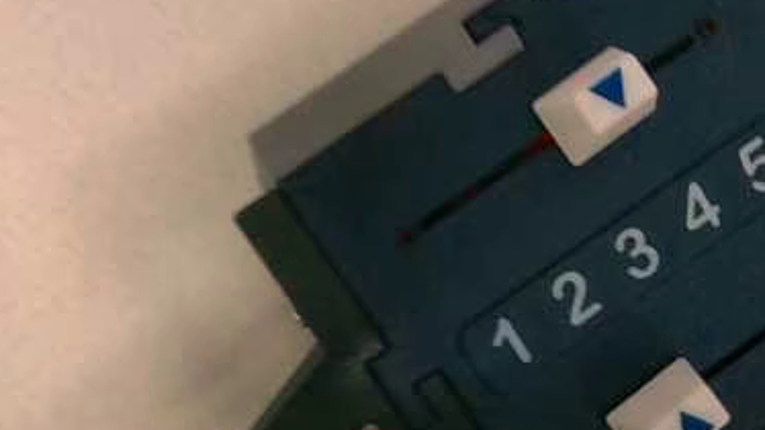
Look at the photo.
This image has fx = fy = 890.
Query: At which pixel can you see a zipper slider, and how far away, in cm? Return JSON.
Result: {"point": null, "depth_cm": null}
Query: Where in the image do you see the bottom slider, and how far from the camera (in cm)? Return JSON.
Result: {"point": [665, 416], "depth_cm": 15.7}
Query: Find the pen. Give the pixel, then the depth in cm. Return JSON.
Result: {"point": null, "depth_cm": null}
